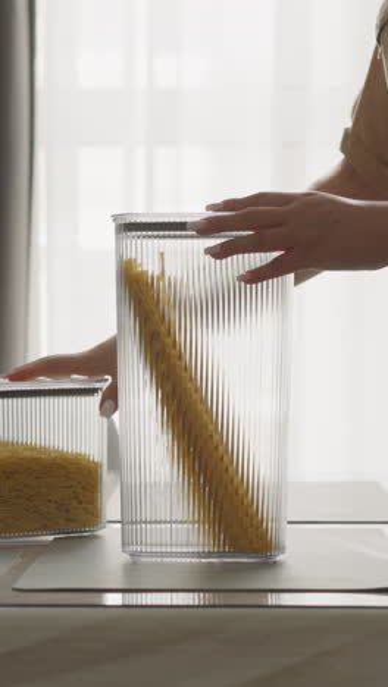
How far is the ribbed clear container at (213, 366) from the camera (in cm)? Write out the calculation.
Edge pixels: (194, 216), (194, 558)
True size ≈ 26.7 cm
Size in the image = 558 − 216 = 342 px
Focal length ≈ 1610 px
Depth = focal length × true size / size in the image = 1610 × 26.7 / 342 = 125.7 cm
